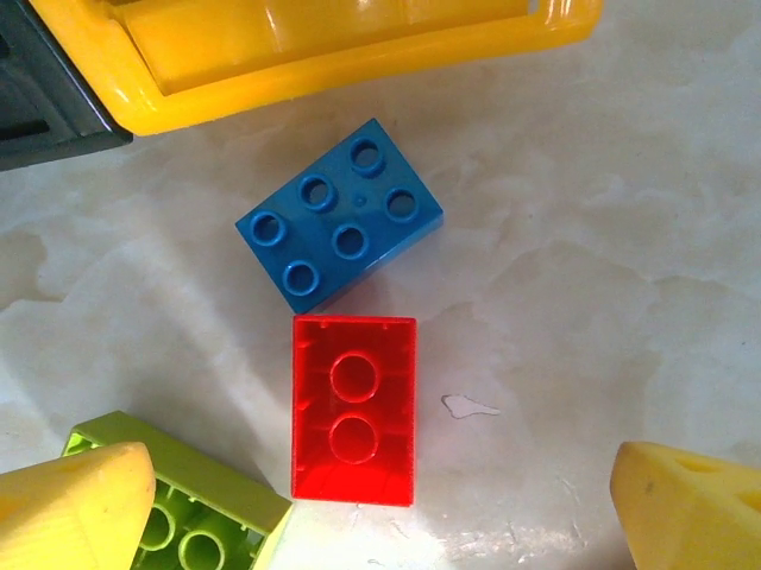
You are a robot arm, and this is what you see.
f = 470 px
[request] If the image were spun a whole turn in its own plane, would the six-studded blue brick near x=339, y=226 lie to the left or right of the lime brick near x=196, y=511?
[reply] Right
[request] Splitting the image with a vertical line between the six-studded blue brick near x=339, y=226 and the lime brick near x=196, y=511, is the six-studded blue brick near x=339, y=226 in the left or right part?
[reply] Right
